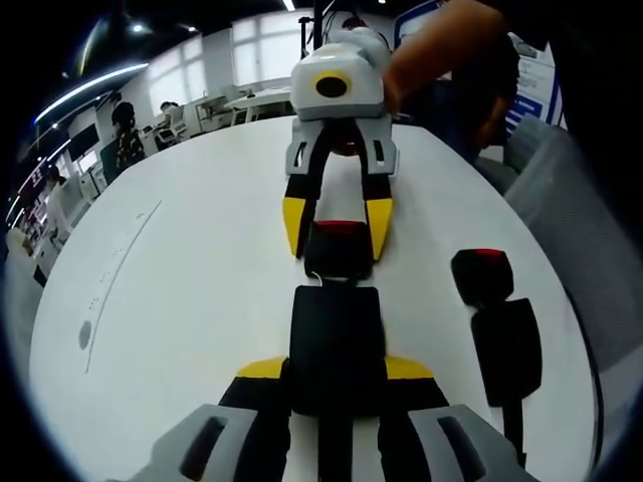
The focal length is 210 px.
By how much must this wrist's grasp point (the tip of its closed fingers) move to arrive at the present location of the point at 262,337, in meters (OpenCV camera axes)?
(-0.053, -0.004, 0.019)

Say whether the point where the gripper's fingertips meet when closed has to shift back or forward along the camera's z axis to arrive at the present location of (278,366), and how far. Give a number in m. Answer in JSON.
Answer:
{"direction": "back", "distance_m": 0.025}

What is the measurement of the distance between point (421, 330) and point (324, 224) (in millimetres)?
107

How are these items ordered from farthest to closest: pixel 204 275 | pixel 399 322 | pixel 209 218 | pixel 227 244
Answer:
pixel 209 218 → pixel 227 244 → pixel 204 275 → pixel 399 322

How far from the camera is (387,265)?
0.173 m

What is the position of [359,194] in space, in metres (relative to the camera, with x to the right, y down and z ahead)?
(0.030, -0.076, 0.241)

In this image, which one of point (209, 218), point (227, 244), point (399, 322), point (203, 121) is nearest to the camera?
point (399, 322)

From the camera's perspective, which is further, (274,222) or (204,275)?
(274,222)

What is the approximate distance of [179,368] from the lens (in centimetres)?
11.3

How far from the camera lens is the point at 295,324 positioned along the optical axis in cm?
10.4

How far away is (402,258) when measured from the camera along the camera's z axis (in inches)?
7.00

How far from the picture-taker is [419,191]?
249mm

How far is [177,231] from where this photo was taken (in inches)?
8.33

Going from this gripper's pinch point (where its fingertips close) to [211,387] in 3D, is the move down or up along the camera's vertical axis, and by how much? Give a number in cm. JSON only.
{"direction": "down", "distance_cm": 2.9}

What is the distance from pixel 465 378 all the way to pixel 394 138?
444 mm

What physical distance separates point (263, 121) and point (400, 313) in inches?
26.96

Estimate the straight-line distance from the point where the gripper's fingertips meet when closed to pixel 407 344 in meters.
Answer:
0.048

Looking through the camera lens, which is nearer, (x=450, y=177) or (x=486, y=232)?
(x=486, y=232)

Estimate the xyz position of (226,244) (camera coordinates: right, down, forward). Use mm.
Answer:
(-107, -14, 193)

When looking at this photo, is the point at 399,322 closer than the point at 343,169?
Yes

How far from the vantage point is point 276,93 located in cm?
132.1

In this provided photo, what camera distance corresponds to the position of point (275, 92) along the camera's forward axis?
4.484 feet

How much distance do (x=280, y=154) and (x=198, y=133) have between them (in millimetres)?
4535

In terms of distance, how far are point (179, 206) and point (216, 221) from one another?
0.104 m

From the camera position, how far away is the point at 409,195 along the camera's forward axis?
0.241 meters

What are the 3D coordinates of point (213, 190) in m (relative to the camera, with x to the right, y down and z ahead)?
(-0.178, -0.101, 0.267)

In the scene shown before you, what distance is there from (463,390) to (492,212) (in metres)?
0.236
